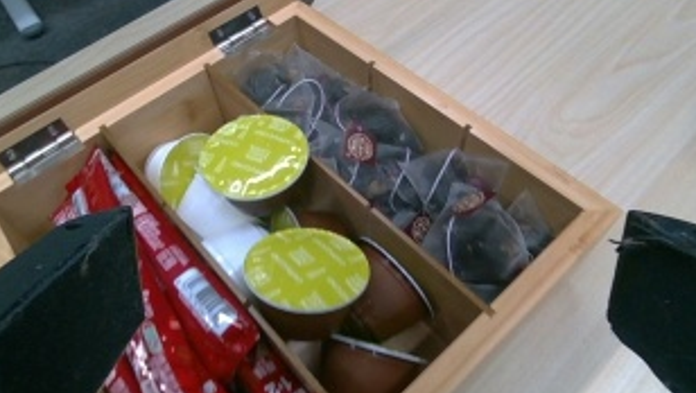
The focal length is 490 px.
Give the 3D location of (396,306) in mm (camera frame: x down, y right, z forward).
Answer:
(50, 22, 222)

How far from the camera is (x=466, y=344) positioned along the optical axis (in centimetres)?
19.0

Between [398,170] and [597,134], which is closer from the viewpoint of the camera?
[398,170]

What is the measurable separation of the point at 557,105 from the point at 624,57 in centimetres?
7.9

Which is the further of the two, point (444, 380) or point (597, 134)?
point (597, 134)

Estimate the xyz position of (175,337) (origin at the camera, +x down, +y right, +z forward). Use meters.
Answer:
(0.058, -0.071, 0.197)

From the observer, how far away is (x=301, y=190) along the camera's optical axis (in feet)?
0.880

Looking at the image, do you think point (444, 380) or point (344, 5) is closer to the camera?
point (444, 380)

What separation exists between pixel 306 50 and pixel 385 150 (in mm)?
101

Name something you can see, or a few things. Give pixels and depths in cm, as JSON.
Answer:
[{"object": "wooden tea box", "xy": [552, 220], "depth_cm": 23.9}]

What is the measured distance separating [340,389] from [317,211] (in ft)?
0.310

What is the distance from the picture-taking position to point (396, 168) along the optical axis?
27.2cm

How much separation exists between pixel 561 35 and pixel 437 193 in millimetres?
230

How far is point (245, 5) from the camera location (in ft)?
1.007

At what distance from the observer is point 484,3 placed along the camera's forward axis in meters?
0.429

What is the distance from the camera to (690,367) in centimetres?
7.4

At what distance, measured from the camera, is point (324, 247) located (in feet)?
0.714

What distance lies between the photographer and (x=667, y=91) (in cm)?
36.2
